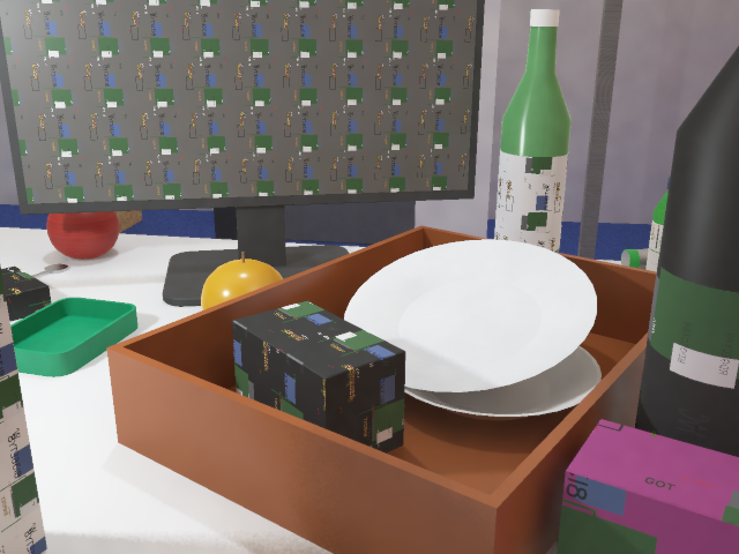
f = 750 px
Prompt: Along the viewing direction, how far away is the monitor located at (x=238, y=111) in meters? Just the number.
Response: 0.817

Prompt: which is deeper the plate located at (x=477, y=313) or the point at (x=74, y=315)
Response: point at (x=74, y=315)

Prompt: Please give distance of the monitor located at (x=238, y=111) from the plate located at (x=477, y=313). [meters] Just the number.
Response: 0.355

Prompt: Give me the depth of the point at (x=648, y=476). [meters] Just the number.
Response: 0.374

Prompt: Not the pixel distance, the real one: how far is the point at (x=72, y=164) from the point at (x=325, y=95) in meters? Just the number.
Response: 0.279

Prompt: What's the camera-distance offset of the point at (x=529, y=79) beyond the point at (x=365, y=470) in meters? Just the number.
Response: 0.407

